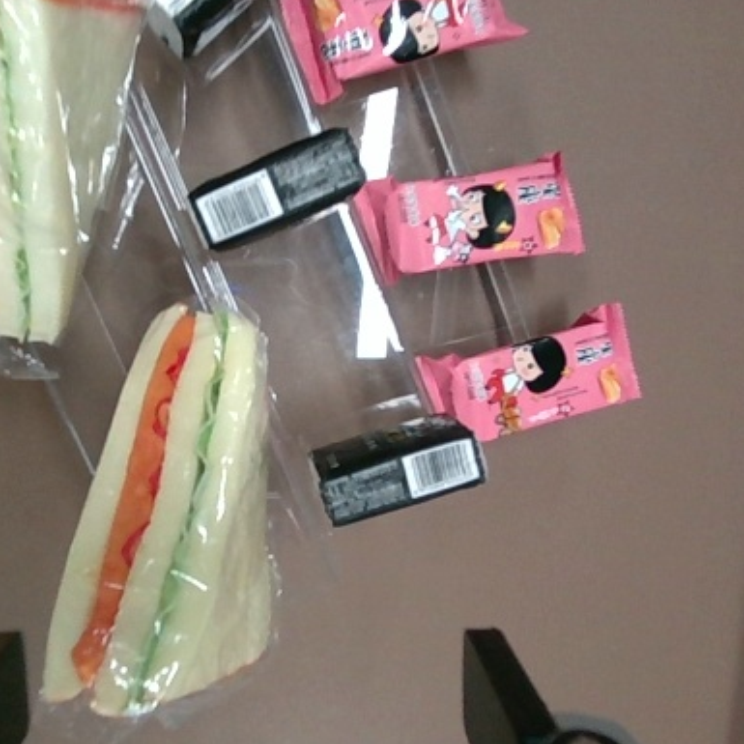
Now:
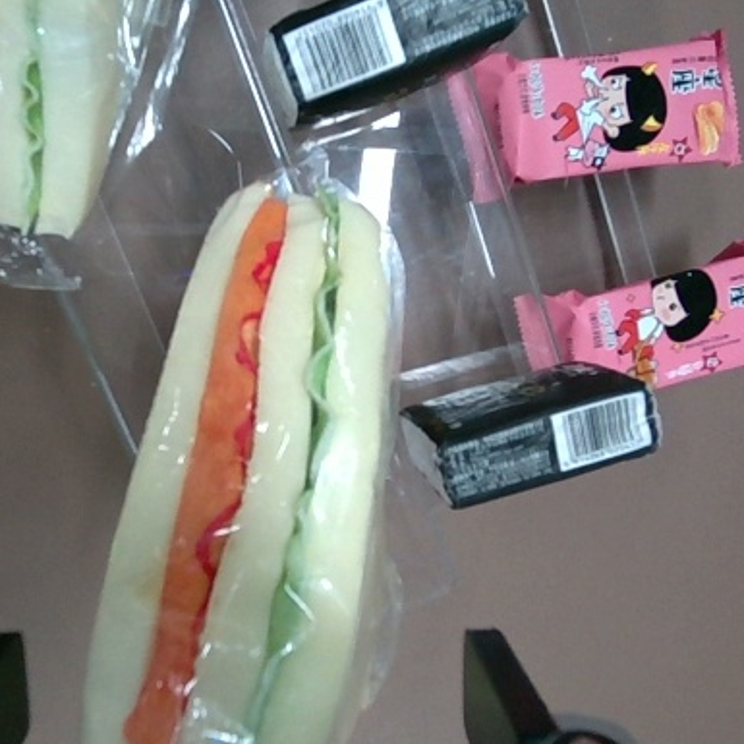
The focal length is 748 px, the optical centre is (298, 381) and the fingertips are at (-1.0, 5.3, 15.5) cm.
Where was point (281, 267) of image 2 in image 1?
[186, 366]
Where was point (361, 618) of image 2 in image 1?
[220, 593]
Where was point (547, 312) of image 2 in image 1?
[434, 371]
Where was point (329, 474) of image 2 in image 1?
[204, 504]
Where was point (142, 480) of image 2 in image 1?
[90, 507]
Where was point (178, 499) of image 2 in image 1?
[111, 519]
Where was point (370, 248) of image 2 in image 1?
[247, 351]
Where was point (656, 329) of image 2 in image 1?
[518, 384]
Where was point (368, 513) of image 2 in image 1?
[228, 529]
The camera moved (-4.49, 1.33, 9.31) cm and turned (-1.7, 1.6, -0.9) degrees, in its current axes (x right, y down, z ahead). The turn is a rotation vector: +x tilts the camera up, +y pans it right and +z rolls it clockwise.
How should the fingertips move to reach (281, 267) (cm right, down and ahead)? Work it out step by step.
Same point in image 1: (186, 366)
Lens distortion: small
Corrected for the turn = (186, 366) rotated by (1.7, -1.6, 0.9) degrees = (165, 342)
Shift in x = 165 - 281 = -116 px
Pixels from centre = 165 - 298 = -133 px
Depth = (focal length · move right - pixels from centre · move ahead) / shift = (748 · (-4.49) - (-133) · 9.31) / (-116) = (-3358.52 - (-1238.23)) / (-116) = -2120.29 / (-116) = 18.3 cm
Right of the camera = (x - centre x) · depth / focal length = (281 - 298) · 18.3 / 748 = -0.4 cm
Down from the camera = (y - centre y) · depth / focal length = (267 - 381) · 18.3 / 748 = -2.8 cm
Offset = (right, down, depth) - fingertips = (-0.4, -2.8, 18.3) - (-1.0, 5.3, 15.5) = (0.6, -8.1, 2.8) cm
Would the fingertips close on that exact spot? no
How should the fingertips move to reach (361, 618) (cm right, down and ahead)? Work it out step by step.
Same point in image 1: (220, 593)
Lens distortion: small
Corrected for the turn = (220, 593) rotated by (1.7, -1.6, 0.9) degrees = (196, 568)
Shift in x = 196 - 361 = -165 px
Pixels from centre = 196 - 298 = -102 px
Depth = (focal length · move right - pixels from centre · move ahead) / shift = (748 · (-4.49) - (-102) · 9.31) / (-165) = (-3358.52 - (-949.62)) / (-165) = -2408.9 / (-165) = 14.6 cm
Right of the camera = (x - centre x) · depth / focal length = (361 - 298) · 14.6 / 748 = 1.2 cm
Down from the camera = (y - centre y) · depth / focal length = (618 - 381) · 14.6 / 748 = 4.6 cm
Offset = (right, down, depth) - fingertips = (1.2, 4.6, 14.6) - (-1.0, 5.3, 15.5) = (2.2, -0.7, -0.9) cm
Would the fingertips close on that exact spot? maybe
